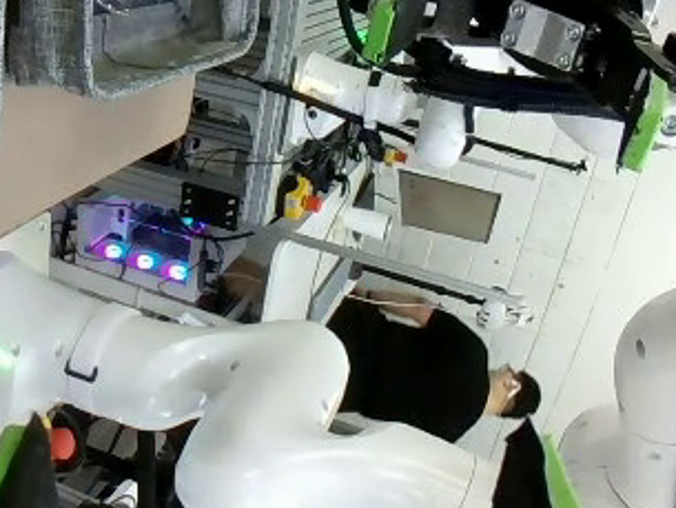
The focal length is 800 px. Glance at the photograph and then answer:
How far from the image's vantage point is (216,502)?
661 millimetres

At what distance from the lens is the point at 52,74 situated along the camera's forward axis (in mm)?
496

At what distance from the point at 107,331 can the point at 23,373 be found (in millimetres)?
97

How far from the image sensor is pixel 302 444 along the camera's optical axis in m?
0.68

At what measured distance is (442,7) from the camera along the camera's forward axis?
0.968 ft

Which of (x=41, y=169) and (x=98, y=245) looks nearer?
(x=41, y=169)

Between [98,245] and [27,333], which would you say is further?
[98,245]

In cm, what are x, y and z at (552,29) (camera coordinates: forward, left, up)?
(29.7, -8.4, 8.5)

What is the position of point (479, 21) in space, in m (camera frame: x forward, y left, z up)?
(0.312, -0.058, 0.093)

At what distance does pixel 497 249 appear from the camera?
3476mm

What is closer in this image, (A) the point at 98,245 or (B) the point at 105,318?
(B) the point at 105,318

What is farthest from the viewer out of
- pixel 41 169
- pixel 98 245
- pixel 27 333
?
pixel 98 245

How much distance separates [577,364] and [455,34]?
11.532 ft

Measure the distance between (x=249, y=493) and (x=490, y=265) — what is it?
2964 millimetres

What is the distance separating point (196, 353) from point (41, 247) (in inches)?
10.78

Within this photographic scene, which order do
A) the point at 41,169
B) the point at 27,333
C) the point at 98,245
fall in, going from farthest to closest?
the point at 98,245, the point at 27,333, the point at 41,169

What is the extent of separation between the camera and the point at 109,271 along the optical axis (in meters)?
2.51

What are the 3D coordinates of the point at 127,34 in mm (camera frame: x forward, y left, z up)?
(656, 177, 189)

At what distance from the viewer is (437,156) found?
1676 millimetres

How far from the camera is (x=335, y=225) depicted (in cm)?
234.0

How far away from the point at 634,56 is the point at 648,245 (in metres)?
3.27

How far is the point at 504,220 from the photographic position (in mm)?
3422

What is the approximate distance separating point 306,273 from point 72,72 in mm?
1647
